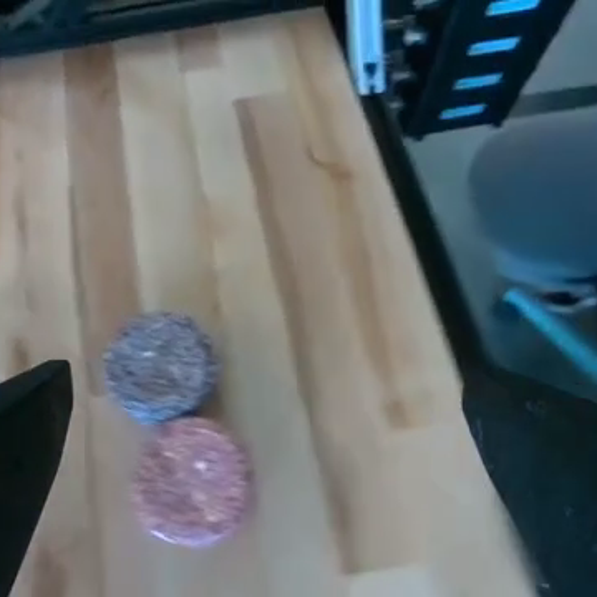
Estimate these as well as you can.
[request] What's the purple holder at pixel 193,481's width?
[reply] 2.3 in.
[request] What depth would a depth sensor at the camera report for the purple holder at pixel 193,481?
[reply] 10.6 in.
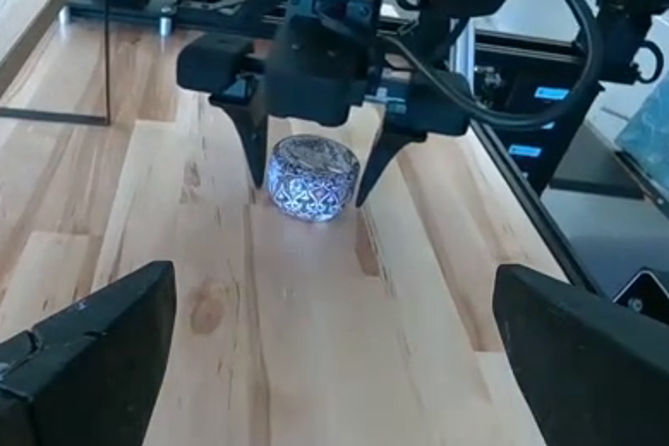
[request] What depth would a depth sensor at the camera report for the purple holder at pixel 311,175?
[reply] 14.5 in.
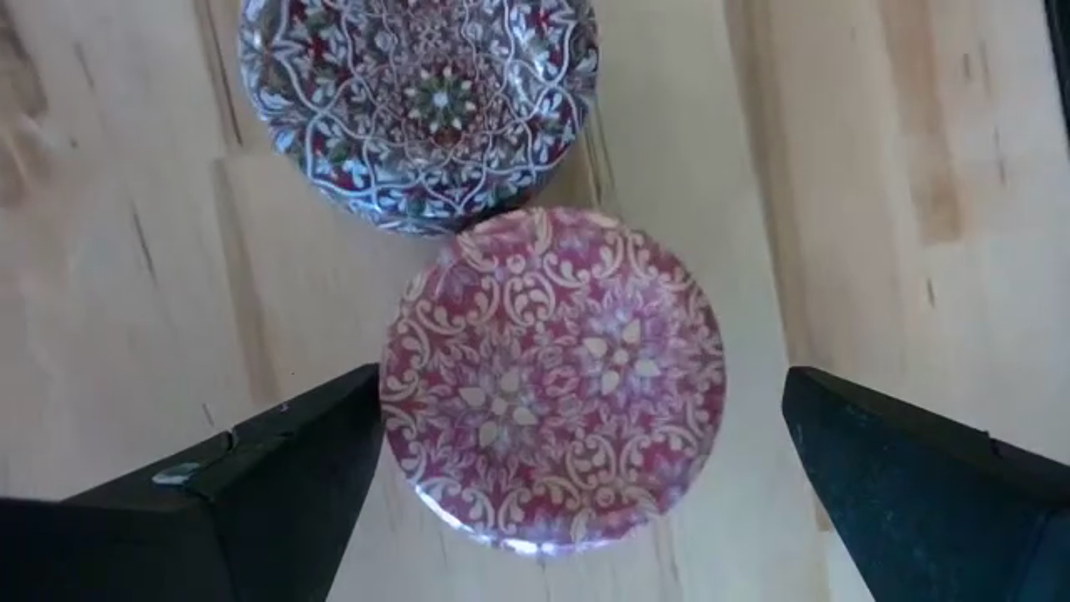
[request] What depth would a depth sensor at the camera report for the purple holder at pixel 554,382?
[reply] 3.7 in.
